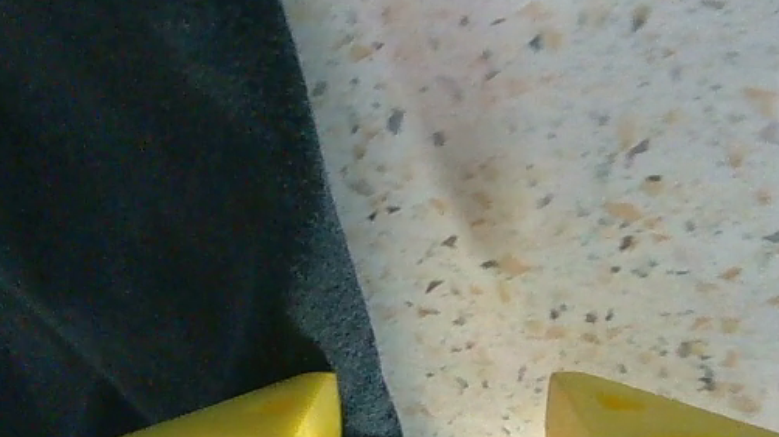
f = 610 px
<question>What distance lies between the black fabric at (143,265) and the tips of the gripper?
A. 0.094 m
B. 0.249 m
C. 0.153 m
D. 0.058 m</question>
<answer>D</answer>
